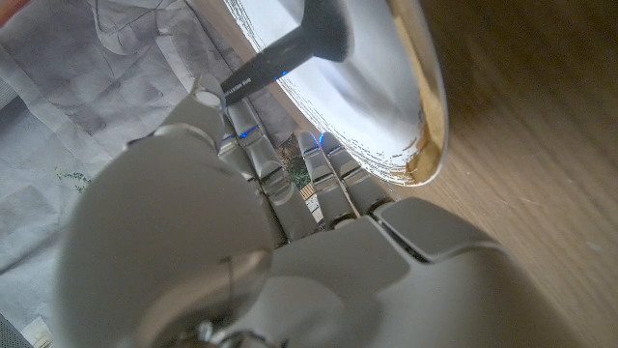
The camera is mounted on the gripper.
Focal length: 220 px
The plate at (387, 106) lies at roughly 15.0 cm from the camera.
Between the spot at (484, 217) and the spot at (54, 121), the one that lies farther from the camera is the spot at (54, 121).
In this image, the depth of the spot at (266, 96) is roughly 53.9 cm.
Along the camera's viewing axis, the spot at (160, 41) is 51.6 cm out.
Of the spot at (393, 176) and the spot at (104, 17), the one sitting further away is the spot at (104, 17).
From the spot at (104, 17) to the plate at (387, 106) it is 70.3 cm.
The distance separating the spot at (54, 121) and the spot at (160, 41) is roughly 30.4 cm.
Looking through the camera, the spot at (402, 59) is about 10.5 cm away.
